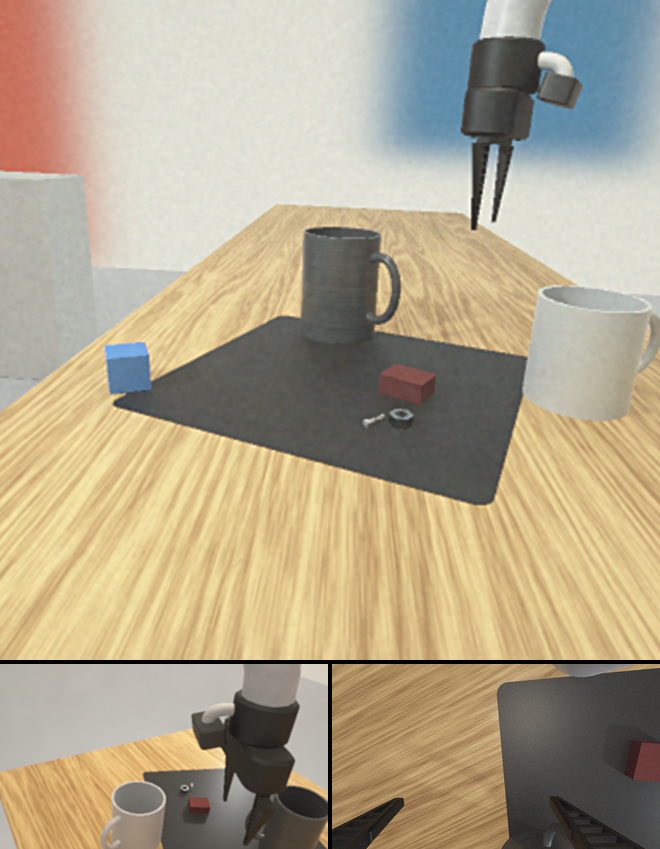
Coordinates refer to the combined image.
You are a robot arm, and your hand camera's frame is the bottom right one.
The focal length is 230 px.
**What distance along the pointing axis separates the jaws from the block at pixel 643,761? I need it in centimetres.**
approx. 11.0 centimetres

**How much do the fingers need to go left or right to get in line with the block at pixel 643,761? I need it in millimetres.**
right 161 millimetres

